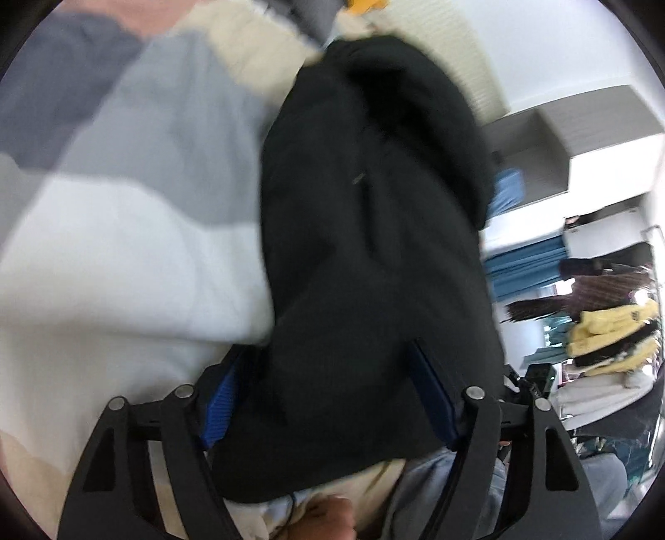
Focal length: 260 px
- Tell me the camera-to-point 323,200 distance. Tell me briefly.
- Close to 13.2 cm.
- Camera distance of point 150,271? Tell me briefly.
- 8.9 cm.
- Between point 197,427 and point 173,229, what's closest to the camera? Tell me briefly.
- The closer one is point 197,427.
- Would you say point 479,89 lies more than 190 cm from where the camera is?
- no
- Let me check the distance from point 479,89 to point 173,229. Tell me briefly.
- Roughly 159.3 cm in a straight line.
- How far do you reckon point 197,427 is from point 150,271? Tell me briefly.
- Somewhere around 6.6 cm.
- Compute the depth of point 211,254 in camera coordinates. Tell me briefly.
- Roughly 11.3 cm.
